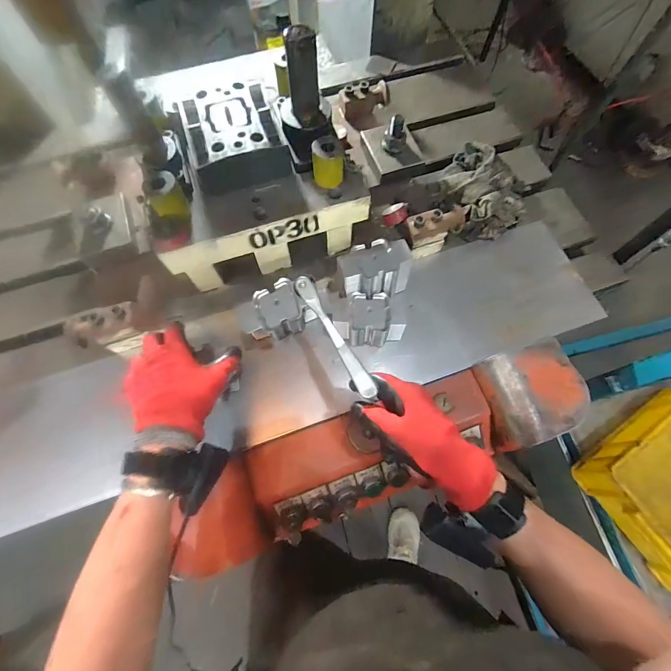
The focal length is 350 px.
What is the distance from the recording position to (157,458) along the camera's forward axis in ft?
1.090

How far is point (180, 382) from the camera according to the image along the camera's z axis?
374 millimetres

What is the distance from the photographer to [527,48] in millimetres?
1953

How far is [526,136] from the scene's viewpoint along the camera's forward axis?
2.018 meters

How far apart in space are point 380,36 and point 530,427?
0.824m

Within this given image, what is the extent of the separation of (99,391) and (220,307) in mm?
229

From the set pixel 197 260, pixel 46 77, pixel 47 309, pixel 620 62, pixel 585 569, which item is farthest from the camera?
pixel 620 62

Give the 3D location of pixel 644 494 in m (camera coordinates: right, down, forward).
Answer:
(0.637, 0.327, 0.727)

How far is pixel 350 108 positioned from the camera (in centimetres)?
65.7

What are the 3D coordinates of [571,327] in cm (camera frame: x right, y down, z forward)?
(38.4, -1.4, 57.6)

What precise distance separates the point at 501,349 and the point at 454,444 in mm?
253

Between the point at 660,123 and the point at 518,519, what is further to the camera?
the point at 660,123

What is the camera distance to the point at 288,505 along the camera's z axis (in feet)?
1.600

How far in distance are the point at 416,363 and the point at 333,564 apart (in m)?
0.328

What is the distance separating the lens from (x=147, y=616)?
0.986 feet

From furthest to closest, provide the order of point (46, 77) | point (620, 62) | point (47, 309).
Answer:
point (620, 62), point (46, 77), point (47, 309)

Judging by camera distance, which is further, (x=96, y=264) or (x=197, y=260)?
(x=96, y=264)

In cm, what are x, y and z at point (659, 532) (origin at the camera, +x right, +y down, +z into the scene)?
(53.0, 32.3, 57.7)

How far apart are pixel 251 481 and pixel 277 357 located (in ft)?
0.590

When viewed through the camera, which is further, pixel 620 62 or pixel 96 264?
pixel 620 62

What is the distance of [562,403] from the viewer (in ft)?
1.575

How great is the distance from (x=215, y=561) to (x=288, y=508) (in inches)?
4.31

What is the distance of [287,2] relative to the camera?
1.348m
